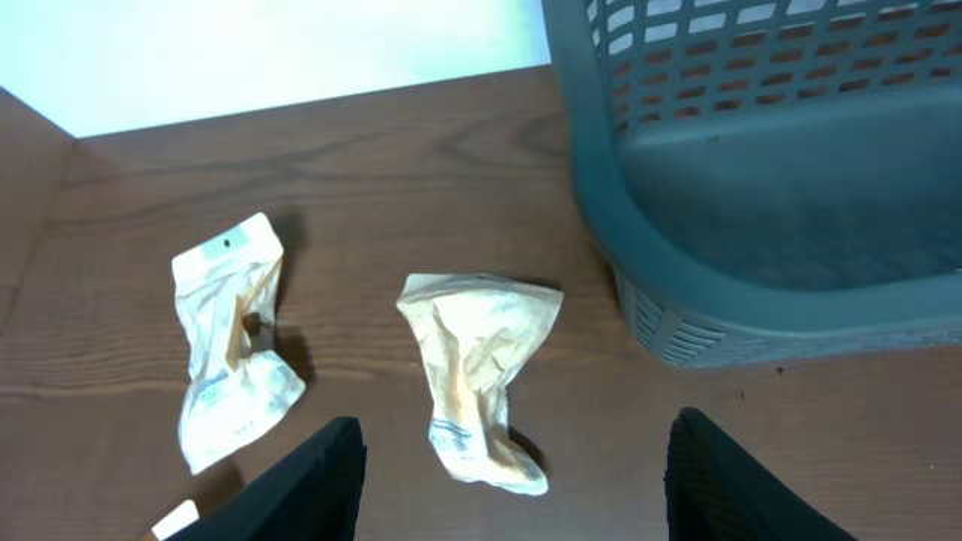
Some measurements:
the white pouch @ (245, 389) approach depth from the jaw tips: 253 millimeters
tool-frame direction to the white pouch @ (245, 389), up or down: down
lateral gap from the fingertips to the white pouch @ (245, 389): 202 millimeters to the left
